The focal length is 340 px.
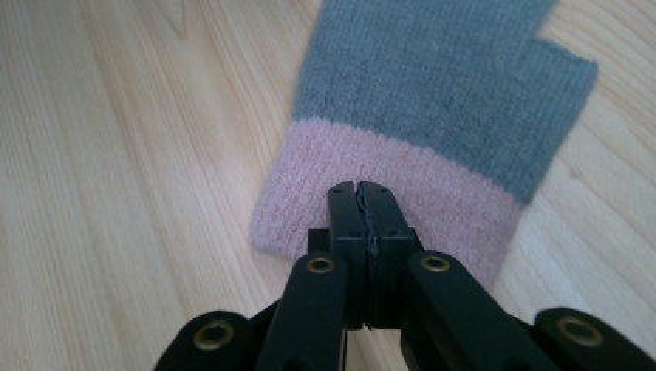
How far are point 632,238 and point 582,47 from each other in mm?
74

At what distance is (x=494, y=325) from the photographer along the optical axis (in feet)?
0.168

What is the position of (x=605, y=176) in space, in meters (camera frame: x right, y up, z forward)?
(0.098, 0.003, 0.118)

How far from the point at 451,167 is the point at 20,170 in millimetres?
184

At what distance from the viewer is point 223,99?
144 millimetres

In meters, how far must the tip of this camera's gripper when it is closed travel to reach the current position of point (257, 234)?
0.040

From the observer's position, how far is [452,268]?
66mm

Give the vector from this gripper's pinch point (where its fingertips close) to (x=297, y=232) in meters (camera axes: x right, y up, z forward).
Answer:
(-0.019, -0.010, 0.006)

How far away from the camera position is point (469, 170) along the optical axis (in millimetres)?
121

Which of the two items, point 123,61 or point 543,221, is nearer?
point 543,221

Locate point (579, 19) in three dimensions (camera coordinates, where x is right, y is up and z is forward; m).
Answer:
(0.100, 0.066, 0.132)

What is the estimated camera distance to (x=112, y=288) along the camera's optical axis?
131mm

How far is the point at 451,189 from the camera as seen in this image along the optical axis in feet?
0.395

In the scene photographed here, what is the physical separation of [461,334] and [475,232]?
75 mm

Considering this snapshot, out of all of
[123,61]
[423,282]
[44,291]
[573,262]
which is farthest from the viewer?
[123,61]

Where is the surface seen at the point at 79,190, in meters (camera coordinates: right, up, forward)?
(-0.106, -0.002, 0.143)

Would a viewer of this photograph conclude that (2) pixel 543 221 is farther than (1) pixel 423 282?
Yes

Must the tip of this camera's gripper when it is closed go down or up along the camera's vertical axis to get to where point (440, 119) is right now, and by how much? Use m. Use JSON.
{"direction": "up", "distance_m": 0.031}

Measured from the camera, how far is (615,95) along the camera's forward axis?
0.406ft

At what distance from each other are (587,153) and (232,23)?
0.153 meters

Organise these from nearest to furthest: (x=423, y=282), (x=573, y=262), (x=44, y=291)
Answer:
(x=423, y=282)
(x=573, y=262)
(x=44, y=291)

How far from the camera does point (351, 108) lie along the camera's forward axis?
0.431 ft

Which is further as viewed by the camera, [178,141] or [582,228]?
[178,141]

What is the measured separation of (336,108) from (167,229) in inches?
3.24

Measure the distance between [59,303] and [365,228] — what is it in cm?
13.3

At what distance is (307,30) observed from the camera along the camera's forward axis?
5.76 inches

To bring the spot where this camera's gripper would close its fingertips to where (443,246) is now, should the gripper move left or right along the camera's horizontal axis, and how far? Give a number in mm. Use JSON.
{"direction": "right", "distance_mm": 31}
